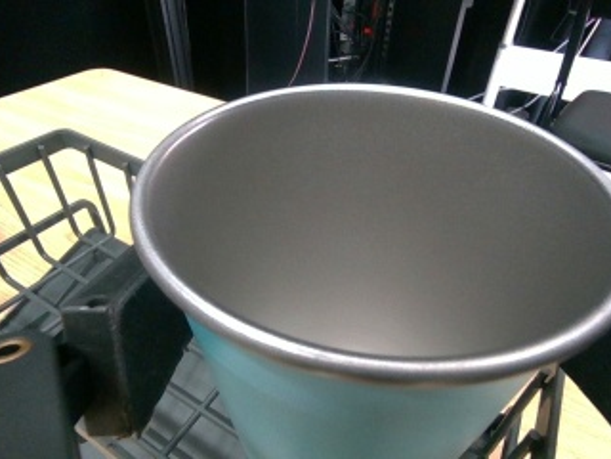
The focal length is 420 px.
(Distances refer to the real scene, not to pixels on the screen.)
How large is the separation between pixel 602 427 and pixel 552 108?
2.952 ft

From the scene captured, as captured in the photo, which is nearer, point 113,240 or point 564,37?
point 113,240

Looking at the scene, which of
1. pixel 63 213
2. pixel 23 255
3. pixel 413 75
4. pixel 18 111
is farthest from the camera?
pixel 413 75

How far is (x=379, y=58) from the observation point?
67.92 inches

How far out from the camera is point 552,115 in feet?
3.02

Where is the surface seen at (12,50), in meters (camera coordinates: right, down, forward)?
(-0.713, -0.435, 1.024)

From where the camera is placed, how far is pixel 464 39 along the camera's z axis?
5.736ft

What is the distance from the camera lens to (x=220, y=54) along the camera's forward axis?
1381mm

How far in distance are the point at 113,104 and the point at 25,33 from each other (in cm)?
80.1

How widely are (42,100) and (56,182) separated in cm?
34.9

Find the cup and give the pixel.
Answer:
(373, 287)

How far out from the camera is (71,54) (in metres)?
1.16

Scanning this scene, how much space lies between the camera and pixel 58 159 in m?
0.38

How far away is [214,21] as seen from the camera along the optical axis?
4.366 ft

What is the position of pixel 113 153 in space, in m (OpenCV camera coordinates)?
(-0.088, -0.034, 0.191)

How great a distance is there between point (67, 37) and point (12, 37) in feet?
0.47

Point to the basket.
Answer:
(18,218)

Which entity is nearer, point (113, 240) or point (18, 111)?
point (113, 240)

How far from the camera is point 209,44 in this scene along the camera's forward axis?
54.62 inches
